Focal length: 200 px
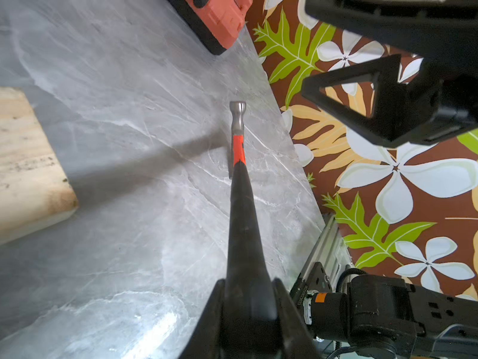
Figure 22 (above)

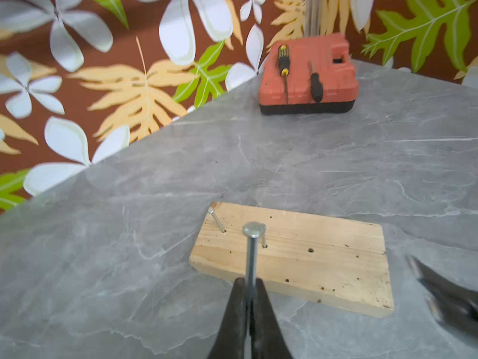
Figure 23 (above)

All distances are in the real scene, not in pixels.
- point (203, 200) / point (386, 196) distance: 26.9 centimeters
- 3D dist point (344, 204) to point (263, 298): 24.1 centimeters
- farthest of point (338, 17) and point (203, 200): point (338, 17)
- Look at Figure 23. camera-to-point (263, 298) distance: 7.9 centimeters
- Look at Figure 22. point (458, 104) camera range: 9.5 centimeters
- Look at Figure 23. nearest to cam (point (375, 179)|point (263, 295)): point (263, 295)
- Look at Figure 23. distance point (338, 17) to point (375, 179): 53.4 centimeters
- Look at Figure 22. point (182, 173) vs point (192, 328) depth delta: 4.4 centimeters
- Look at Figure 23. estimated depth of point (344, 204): 27.7 centimeters
